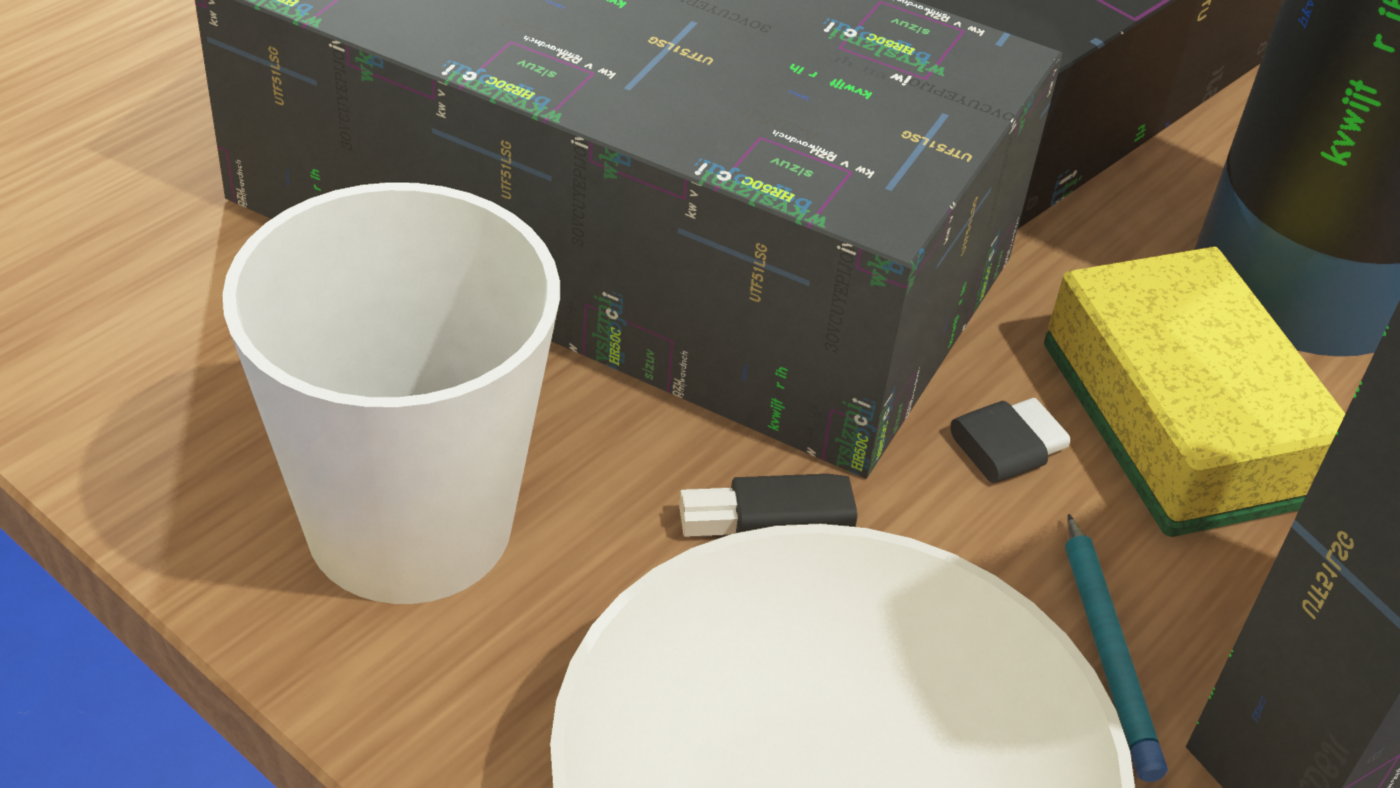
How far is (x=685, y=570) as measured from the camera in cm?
45.2

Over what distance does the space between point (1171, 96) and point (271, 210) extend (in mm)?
321

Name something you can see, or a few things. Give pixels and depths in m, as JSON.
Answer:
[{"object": "sponge", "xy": [1192, 388], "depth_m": 0.511}, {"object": "box", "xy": [677, 173], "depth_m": 0.481}]

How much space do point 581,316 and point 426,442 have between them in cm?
12.6

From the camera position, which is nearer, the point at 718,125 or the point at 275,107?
the point at 718,125

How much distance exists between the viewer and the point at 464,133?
0.511 metres

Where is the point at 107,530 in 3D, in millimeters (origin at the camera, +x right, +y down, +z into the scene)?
(-163, 38, 487)

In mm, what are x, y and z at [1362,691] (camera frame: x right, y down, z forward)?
(149, 67, 396)

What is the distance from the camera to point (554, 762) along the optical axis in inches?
16.04

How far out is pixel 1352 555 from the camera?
384 millimetres

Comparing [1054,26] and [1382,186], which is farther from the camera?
[1054,26]

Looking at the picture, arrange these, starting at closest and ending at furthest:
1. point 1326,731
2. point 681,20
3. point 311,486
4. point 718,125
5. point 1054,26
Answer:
point 1326,731, point 311,486, point 718,125, point 681,20, point 1054,26

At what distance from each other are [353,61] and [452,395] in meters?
0.151

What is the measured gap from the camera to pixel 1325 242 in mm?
543

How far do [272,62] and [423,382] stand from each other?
0.115 meters

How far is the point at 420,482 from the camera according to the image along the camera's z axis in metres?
0.431

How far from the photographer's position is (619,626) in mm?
440

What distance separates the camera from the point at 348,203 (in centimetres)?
45.7
